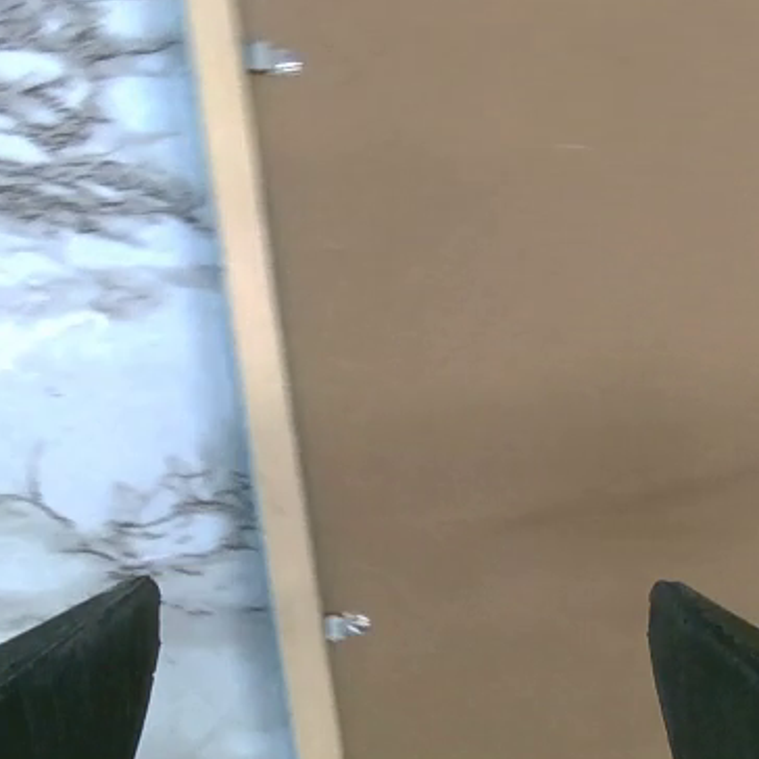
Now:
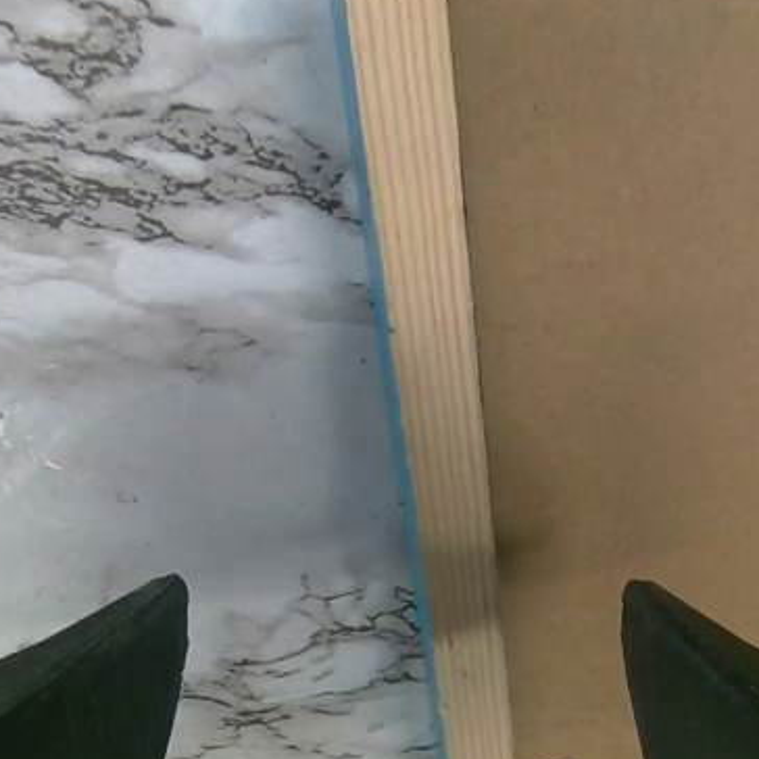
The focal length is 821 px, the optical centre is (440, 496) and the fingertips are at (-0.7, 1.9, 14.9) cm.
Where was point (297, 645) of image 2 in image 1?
[165, 513]
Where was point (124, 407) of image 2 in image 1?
[60, 332]
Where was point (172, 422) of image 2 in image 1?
[91, 344]
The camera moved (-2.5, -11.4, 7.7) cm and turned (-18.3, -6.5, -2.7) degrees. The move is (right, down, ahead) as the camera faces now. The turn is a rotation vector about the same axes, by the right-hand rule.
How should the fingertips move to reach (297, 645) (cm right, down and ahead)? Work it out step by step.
Match in image 1: (165, 513)
Lens distortion: small
Corrected for the turn = (165, 513) rotated by (18.3, 6.5, 2.7) degrees = (261, 235)
Parallax in y = 235 − 645 = -410 px
Pixels from centre = 235 − 496 = -261 px
Depth = (focal length × move down − pixels from centre × move ahead) ÷ parallax = (821 × (-11.4) − (-261) × 7.7) ÷ (-410) = (-9359.4 − (-2009.7)) ÷ (-410) = -7349.7 ÷ (-410) = 17.9 cm
Right of the camera = (x − centre x) × depth ÷ focal length = (297 − 440) × 17.9 ÷ 821 = -3.1 cm
Down from the camera = (y − centre y) × depth ÷ focal length = (645 − 496) × 17.9 ÷ 821 = 3.2 cm
Offset = (right, down, depth) − fingertips = (-3.1, 3.2, 17.9) − (-0.7, 1.9, 14.9) = (-2.4, 1.3, 3.0) cm
If I closed now, would that point be between the fingertips? no
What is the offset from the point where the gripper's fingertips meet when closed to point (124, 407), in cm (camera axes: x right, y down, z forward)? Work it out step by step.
Match in image 1: (60, 332)
Lens distortion: small
Corrected for the turn = (60, 332) rotated by (18.3, 6.5, 2.7) degrees = (144, 27)
Parallax in y = 27 − 407 = -380 px
Pixels from centre = 27 − 496 = -469 px
Depth = (focal length × move down − pixels from centre × move ahead) ÷ parallax = (821 × (-11.4) − (-469) × 7.7) ÷ (-380) = (-9359.4 − (-3611.3)) ÷ (-380) = -5748.1 ÷ (-380) = 15.1 cm
Right of the camera = (x − centre x) × depth ÷ focal length = (124 − 440) × 15.1 ÷ 821 = -5.8 cm
Down from the camera = (y − centre y) × depth ÷ focal length = (407 − 496) × 15.1 ÷ 821 = -1.6 cm
Offset = (right, down, depth) − fingertips = (-5.8, -1.6, 15.1) − (-0.7, 1.9, 14.9) = (-5.1, -3.5, 0.2) cm
If I closed now, would that point be between the fingertips? no
